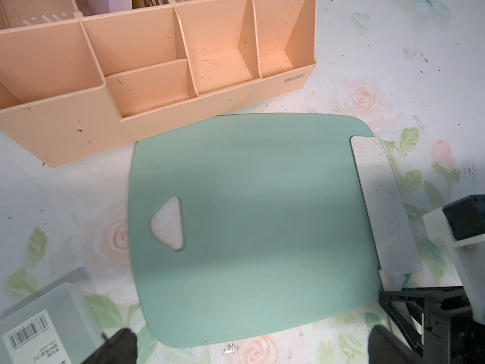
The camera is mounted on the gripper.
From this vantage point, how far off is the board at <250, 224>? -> About 28 cm.
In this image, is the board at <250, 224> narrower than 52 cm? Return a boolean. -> True
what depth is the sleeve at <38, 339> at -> Depth: 20 cm.
